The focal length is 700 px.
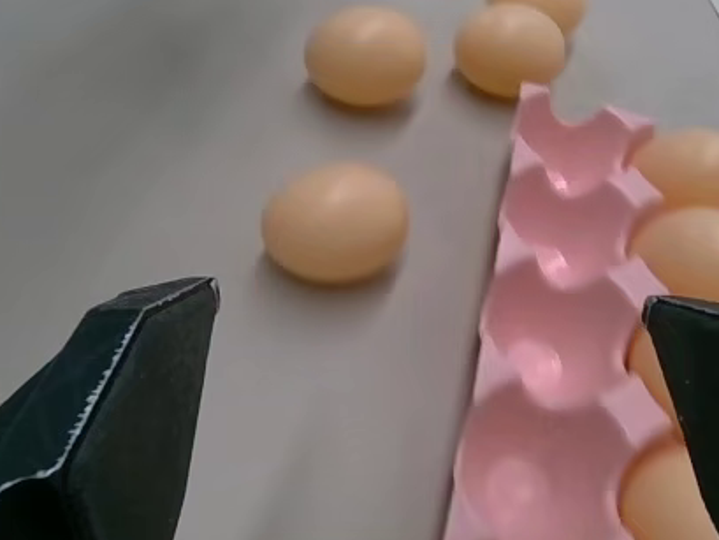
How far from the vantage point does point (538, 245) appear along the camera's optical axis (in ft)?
0.82

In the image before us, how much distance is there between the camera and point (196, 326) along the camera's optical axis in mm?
91

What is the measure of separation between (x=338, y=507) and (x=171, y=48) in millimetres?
200

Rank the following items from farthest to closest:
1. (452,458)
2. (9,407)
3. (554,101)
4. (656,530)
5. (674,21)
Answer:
(674,21) > (554,101) > (452,458) > (656,530) > (9,407)

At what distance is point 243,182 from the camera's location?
10.17 inches

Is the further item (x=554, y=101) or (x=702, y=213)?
(x=554, y=101)

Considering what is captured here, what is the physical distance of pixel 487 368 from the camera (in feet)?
0.64

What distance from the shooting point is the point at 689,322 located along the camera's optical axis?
0.284ft

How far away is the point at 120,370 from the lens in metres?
0.07

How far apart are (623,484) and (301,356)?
0.334 feet

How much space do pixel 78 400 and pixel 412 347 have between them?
176 mm

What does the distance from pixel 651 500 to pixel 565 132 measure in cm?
16.0

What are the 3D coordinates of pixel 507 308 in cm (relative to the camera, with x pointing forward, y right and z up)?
(22.1, 4.8, -1.2)

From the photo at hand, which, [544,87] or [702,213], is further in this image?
[544,87]

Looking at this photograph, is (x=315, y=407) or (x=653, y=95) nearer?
(x=315, y=407)

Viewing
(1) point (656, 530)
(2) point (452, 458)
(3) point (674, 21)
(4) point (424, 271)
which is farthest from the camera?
(3) point (674, 21)

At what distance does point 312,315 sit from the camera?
0.760ft

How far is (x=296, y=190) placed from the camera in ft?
0.75

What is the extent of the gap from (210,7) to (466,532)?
0.814 feet

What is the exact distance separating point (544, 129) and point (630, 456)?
146 mm

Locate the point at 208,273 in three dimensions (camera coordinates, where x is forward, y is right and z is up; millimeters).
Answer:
(233, -50, -1)

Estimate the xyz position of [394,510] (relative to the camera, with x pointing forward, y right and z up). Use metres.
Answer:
(0.200, 0.010, -0.069)

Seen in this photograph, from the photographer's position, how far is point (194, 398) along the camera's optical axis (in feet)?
0.30
